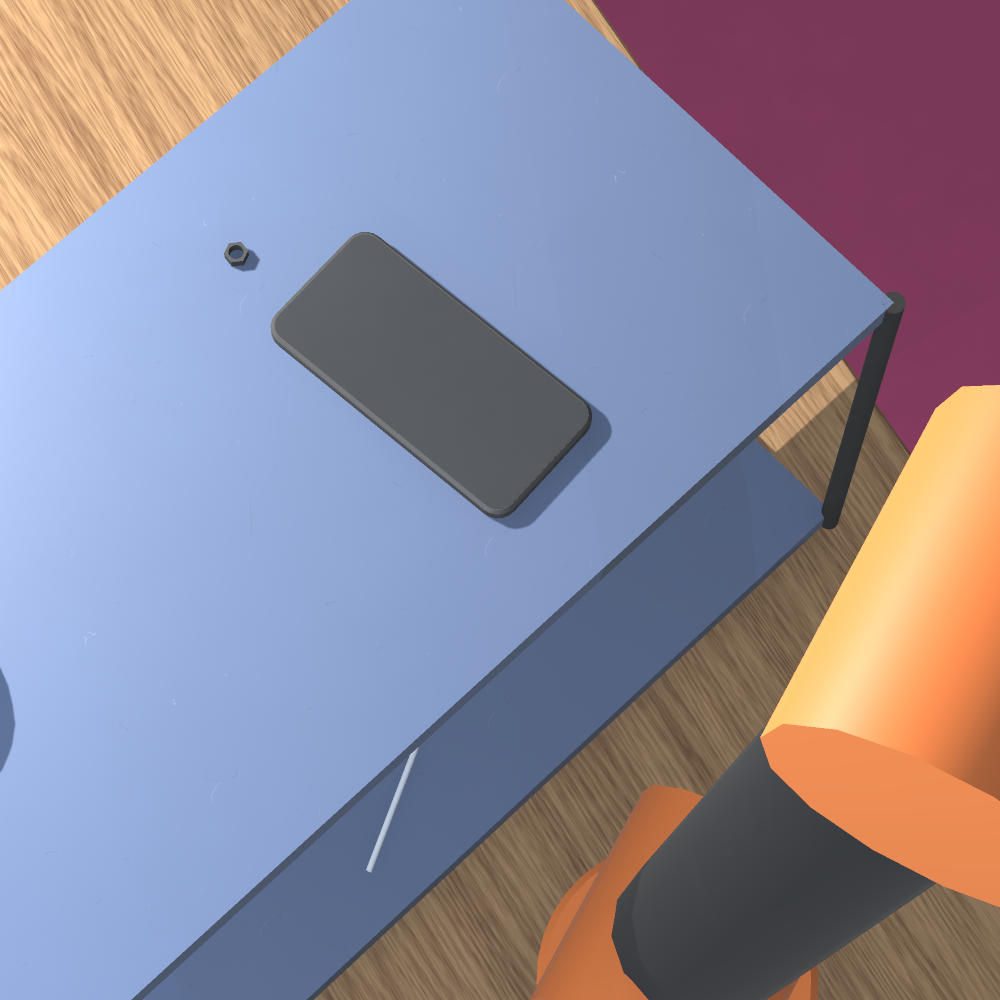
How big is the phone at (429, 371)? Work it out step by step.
Real size ≈ 14.2 cm
Edge pixels: (313, 276), (550, 470)
Size in pixels = sqrt((550 - 313)^2 + (470 - 276)^2) = 306 px
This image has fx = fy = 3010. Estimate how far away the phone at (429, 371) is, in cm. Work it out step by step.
Depth = focal length * real size / size in pixels = 3010 * 14.2 / 306 = 139.7 cm
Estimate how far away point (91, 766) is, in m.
1.292
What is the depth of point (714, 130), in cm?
250.4
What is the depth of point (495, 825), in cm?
157.2
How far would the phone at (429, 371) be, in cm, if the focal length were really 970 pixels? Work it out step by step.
Depth = focal length * real size / size in pixels = 970 * 14.2 / 306 = 45.0 cm
